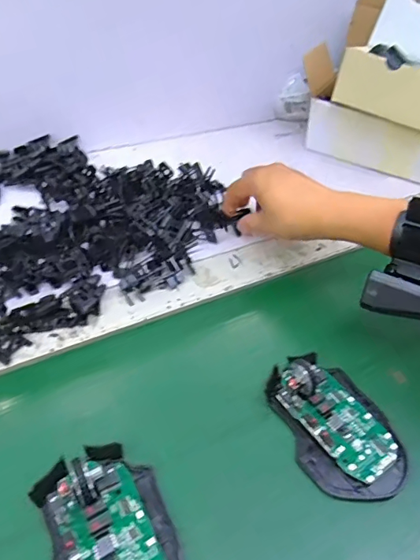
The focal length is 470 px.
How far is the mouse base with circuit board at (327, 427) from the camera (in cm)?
33.1
